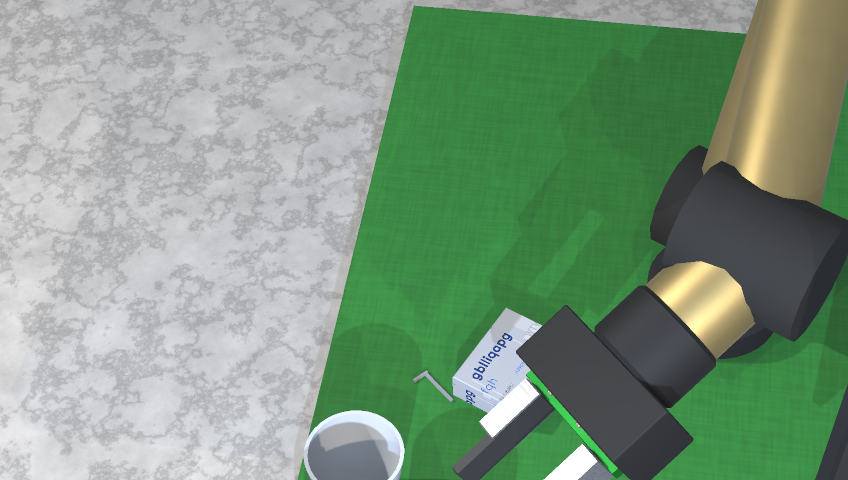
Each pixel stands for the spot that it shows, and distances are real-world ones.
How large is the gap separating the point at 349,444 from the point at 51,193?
4.428 feet

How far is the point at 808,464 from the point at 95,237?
140.1cm

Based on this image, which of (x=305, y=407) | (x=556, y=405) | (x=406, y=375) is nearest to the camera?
(x=556, y=405)

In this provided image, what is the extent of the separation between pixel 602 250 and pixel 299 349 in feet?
2.968

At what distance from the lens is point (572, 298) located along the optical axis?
1.284 m

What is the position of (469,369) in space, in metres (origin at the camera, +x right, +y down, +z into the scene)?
(0.037, 0.106, 1.205)

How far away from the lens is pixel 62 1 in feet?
8.717

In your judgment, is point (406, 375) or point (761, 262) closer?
point (761, 262)

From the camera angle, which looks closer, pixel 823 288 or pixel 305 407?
pixel 823 288

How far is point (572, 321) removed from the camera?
3.243 ft

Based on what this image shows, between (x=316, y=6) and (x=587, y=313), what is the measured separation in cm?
147.8

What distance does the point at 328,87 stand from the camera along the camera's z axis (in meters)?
2.494

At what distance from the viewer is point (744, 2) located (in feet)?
8.547

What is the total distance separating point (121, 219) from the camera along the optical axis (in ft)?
7.592

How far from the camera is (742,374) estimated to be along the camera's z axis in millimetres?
1227

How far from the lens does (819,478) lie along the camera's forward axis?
934mm

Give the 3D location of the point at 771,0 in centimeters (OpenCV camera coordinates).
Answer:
(24.2, -16.7, 102.1)

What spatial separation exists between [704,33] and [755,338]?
403 millimetres

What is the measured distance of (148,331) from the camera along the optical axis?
2170 millimetres

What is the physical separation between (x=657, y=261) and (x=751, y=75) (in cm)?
29.1

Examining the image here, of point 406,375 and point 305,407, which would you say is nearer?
point 406,375

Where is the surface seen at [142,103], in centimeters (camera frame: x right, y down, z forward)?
(-47.6, -23.1, 248.1)

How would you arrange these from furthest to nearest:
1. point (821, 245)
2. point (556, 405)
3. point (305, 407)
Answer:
point (305, 407) → point (556, 405) → point (821, 245)
